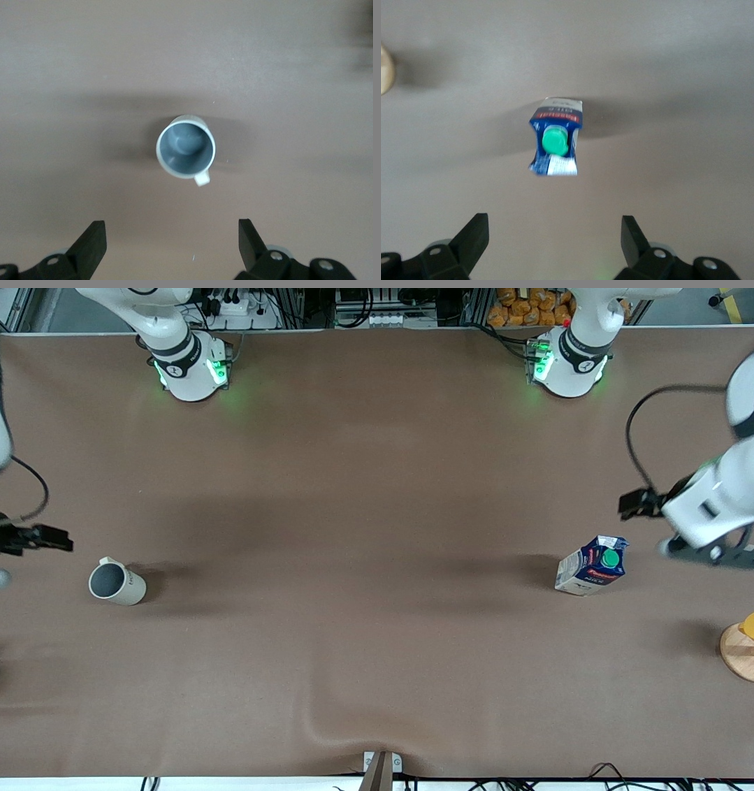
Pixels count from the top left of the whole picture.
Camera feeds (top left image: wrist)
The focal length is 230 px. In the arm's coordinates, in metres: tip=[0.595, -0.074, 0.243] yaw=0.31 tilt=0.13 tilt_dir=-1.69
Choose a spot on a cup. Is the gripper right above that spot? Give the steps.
Cup: pixel (185, 148)
Spot straight below the gripper: (187, 143)
Offset right in the picture ≈ -0.003 m
Offset up in the picture ≈ -0.010 m
Picture right, in the arm's axes = (cos(yaw), sin(yaw)) = (cos(0.31), sin(0.31)) = (0.952, 0.305)
Picture up, in the arm's axes = (-sin(yaw), cos(yaw)) = (-0.305, 0.952)
Move = offset right × picture right + offset up × picture up = -0.003 × (0.952, 0.305) + (-0.010) × (-0.305, 0.952) = (0.000, -0.010) m
Target = tip + move = (0.595, -0.074) + (0.000, -0.010) = (0.595, -0.084) m
Length of the move = √(0.000² + (-0.010)²) = 0.010 m
Lined up (within 0.02 m)? 0.010 < 0.02, so yes
